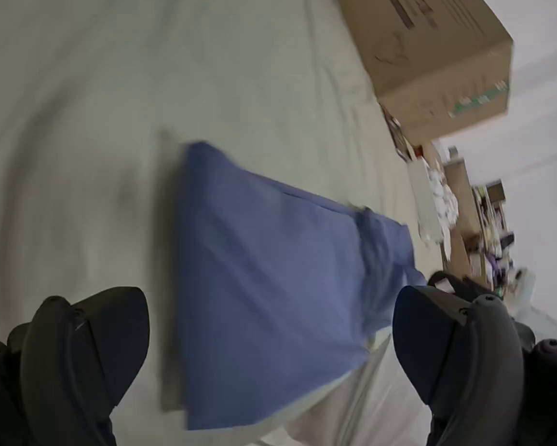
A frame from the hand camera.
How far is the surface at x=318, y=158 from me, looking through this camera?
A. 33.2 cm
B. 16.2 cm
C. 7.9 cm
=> A.
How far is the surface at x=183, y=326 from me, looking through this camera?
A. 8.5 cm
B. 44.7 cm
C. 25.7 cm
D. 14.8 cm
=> D.
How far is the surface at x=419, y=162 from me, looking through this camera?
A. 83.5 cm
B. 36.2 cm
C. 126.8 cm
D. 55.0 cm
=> A.
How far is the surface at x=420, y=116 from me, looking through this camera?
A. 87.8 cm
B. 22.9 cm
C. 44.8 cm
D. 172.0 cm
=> A.
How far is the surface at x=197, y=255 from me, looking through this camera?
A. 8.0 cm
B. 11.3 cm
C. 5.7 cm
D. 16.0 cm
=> D.
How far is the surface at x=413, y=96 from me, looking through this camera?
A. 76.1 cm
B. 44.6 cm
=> A.
